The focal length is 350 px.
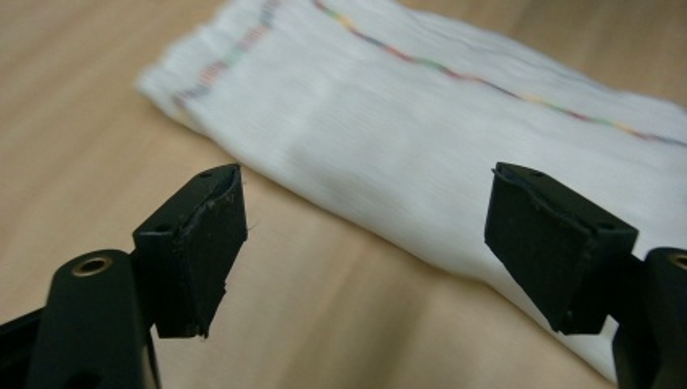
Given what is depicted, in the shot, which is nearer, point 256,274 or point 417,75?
point 256,274

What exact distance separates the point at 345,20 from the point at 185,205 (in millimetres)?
181

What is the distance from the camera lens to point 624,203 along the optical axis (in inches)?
5.98

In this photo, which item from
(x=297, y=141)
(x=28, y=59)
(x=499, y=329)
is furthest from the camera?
(x=28, y=59)

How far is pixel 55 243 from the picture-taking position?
0.159 metres

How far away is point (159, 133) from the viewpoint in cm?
18.4

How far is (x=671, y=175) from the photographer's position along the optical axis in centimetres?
15.5

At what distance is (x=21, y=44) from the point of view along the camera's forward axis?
0.221 m

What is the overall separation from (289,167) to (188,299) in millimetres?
104

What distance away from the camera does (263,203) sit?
164 millimetres

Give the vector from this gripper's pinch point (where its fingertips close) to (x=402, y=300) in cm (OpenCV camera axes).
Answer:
(1.9, 4.7, 3.4)

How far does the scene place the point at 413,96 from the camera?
18.5 centimetres

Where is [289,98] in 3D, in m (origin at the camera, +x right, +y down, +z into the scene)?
(-0.030, -0.052, 0.191)

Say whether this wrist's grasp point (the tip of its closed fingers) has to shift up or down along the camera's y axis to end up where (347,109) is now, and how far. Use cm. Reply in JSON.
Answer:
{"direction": "up", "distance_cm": 4.0}

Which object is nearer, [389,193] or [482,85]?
[389,193]

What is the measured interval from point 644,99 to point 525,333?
0.461 feet

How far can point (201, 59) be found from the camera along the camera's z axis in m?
0.202

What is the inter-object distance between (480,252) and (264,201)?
98 mm

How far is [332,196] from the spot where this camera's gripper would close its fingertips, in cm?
5.6

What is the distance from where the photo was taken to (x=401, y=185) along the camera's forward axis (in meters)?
0.164

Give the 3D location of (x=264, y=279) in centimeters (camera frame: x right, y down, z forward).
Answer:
(-3.3, 3.6, 14.8)

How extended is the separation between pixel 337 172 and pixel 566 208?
0.108m

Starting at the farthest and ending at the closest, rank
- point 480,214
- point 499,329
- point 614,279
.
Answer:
point 480,214 > point 499,329 > point 614,279

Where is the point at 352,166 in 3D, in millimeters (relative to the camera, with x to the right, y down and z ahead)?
(4, -14, 169)

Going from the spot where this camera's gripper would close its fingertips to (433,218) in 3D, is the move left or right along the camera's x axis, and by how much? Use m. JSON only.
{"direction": "right", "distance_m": 0.035}

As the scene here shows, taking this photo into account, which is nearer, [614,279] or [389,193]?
[614,279]

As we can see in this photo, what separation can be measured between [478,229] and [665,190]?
82 millimetres
